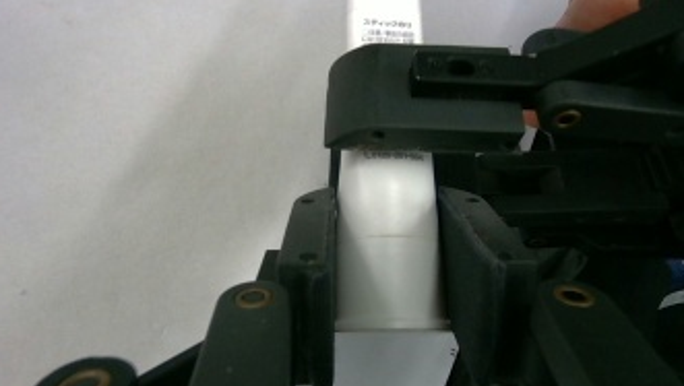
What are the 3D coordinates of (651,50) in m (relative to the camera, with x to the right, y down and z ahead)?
(0.062, -0.029, 0.088)

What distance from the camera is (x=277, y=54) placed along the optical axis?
0.603 feet

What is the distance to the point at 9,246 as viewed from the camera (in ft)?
0.450

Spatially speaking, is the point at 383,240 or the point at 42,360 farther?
the point at 42,360

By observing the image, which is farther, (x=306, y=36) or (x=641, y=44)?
(x=306, y=36)

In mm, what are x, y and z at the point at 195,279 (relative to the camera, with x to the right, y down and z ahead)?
(-50, 29, 153)

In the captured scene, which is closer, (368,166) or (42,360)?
(368,166)

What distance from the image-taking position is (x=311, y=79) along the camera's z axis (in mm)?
186

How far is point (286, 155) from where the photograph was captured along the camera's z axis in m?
0.174

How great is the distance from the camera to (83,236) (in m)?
0.145

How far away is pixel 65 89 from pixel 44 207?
41mm

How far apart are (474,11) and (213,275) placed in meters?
0.180

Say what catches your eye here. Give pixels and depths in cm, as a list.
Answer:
- white cylindrical plastic glue stick (387, 246): 8.4 cm

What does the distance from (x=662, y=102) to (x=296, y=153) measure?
12.0 centimetres

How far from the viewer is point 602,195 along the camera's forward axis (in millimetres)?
124

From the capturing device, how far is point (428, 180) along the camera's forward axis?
9.1 centimetres

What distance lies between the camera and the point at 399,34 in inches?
4.05

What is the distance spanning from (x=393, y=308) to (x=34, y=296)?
116mm
